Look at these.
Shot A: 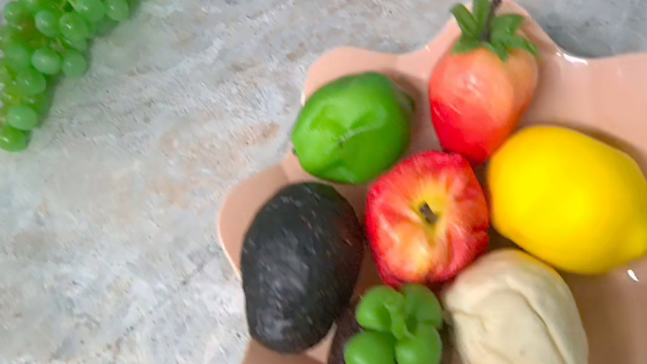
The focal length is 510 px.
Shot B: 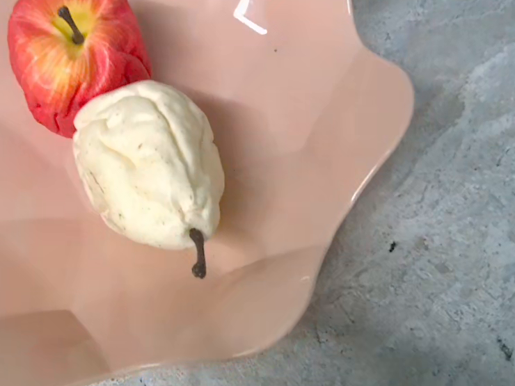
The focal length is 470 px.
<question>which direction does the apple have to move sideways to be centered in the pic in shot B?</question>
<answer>right</answer>
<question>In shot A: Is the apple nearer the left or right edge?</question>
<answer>right</answer>
